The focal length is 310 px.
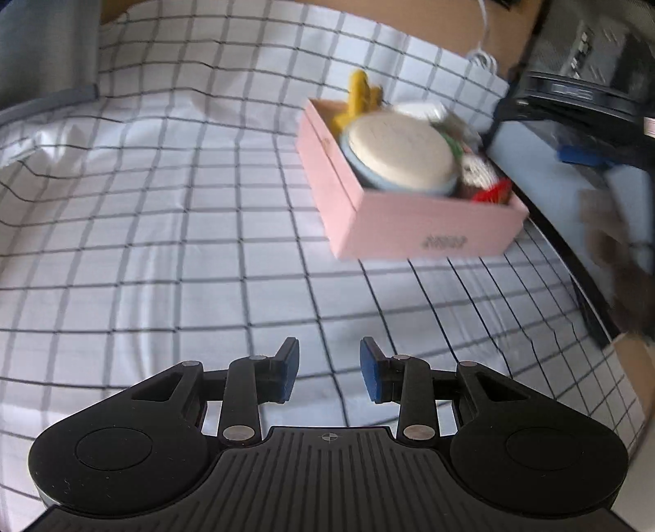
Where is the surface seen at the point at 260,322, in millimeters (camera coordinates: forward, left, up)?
(195, 44, -34)

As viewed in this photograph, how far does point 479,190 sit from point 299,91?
0.251 meters

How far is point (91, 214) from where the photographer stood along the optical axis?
216mm

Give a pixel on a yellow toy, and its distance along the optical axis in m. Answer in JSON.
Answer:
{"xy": [358, 96], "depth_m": 0.269}

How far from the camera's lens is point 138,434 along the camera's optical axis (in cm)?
5.2

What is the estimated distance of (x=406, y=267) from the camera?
0.849 ft

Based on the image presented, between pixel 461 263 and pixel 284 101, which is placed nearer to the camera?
pixel 461 263

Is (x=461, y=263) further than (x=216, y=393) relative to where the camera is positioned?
Yes

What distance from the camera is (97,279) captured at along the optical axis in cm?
18.0

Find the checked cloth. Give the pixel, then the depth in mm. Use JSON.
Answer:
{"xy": [164, 245], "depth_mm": 215}

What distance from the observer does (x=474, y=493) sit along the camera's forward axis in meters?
0.040

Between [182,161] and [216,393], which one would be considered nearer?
[216,393]

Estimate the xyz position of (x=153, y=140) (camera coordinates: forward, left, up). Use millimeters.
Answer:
(280, 196, 145)

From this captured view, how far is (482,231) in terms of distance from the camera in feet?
0.848

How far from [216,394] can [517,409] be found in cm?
8.6

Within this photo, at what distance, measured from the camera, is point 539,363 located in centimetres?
22.2

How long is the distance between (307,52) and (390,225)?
263 millimetres

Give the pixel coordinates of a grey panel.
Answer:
(41, 61)

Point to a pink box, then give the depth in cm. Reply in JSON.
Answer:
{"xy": [430, 228], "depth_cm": 23.7}

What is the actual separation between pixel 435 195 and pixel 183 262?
7.76 inches

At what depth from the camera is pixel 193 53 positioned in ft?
0.889
